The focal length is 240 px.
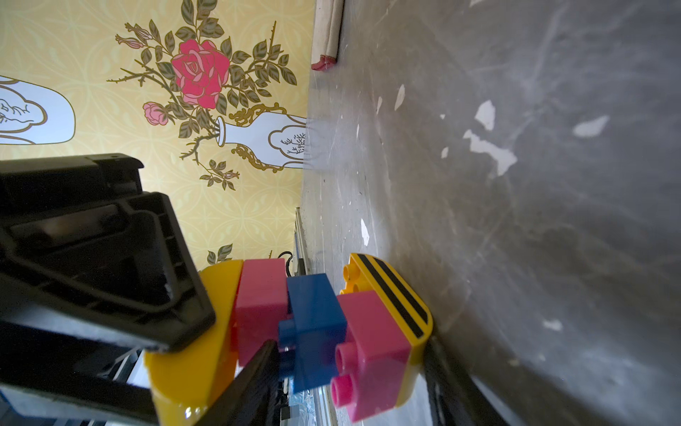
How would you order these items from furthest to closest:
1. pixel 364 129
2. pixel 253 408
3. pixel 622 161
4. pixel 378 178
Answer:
1. pixel 364 129
2. pixel 378 178
3. pixel 253 408
4. pixel 622 161

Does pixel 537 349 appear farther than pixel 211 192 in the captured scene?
No

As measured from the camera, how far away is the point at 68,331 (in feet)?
0.255

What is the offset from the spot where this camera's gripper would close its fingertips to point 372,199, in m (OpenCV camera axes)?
(0.013, -0.058, 0.041)

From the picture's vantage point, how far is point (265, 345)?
0.274ft

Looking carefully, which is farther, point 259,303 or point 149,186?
point 149,186

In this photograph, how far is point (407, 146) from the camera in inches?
4.03

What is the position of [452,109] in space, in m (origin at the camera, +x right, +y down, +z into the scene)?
(0.034, -0.032, 0.078)

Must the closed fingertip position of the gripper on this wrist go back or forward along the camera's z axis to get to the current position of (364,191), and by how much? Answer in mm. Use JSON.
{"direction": "forward", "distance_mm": 55}

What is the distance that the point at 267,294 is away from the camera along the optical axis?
9.5 centimetres

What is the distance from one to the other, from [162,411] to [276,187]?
604 mm

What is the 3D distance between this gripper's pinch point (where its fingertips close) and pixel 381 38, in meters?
0.147

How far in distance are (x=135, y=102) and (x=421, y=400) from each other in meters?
0.707

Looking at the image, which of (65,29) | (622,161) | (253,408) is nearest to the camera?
(622,161)

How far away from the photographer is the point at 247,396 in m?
0.069

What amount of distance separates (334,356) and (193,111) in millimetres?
627

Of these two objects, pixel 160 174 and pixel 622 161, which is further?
pixel 160 174

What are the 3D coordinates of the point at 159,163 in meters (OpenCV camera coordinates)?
(-0.452, -0.113, 0.570)

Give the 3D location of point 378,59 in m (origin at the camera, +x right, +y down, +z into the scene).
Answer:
(0.017, -0.080, 0.134)

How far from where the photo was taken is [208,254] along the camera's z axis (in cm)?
71.0

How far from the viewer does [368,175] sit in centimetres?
14.6

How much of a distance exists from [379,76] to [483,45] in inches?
2.93

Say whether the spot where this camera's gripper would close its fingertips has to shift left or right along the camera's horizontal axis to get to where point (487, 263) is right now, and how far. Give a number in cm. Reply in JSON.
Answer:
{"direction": "right", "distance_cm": 3.6}

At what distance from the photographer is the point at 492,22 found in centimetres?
6.4

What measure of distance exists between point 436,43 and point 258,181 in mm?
604

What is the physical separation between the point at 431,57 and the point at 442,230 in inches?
2.32

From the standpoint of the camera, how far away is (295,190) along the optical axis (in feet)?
2.151
